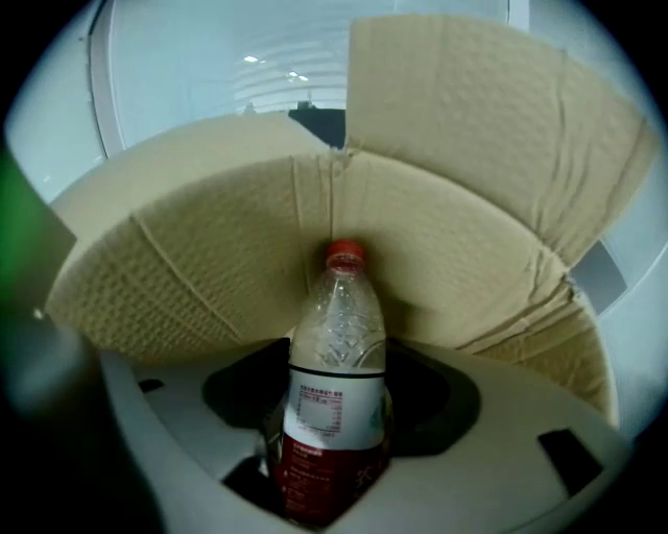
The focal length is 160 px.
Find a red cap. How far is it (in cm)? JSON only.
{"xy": [344, 247], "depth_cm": 11.4}
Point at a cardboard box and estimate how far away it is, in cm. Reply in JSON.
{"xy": [198, 219], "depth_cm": 6.6}
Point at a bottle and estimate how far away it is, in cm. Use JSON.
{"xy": [347, 321], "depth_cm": 8.8}
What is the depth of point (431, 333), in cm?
12.3
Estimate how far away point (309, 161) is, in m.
0.099
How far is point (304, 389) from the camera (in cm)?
7.2
